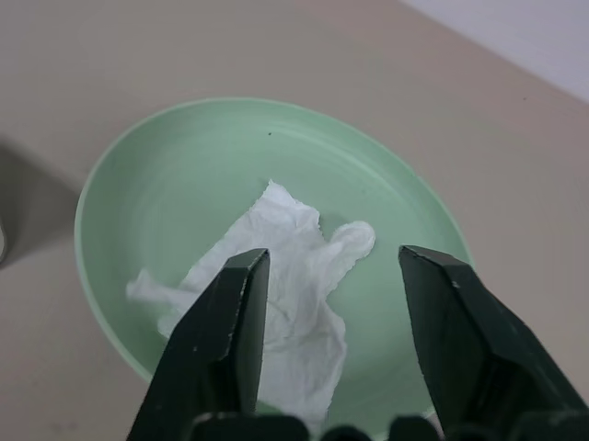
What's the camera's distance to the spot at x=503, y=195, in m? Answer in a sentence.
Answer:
The z-distance from the camera to the spot at x=503, y=195 is 0.298 m.
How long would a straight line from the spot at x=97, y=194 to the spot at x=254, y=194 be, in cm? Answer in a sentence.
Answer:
The actual distance between the spot at x=97, y=194 and the spot at x=254, y=194 is close to 8.4 cm.
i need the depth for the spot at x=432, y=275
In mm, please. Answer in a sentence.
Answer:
The spot at x=432, y=275 lies at roughly 80 mm from the camera.
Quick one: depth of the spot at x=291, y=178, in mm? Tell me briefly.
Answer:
The spot at x=291, y=178 sits 234 mm from the camera.
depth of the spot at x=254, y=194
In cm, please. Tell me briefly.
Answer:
The spot at x=254, y=194 sits 21.5 cm from the camera.
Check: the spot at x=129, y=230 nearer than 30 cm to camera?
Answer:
Yes.
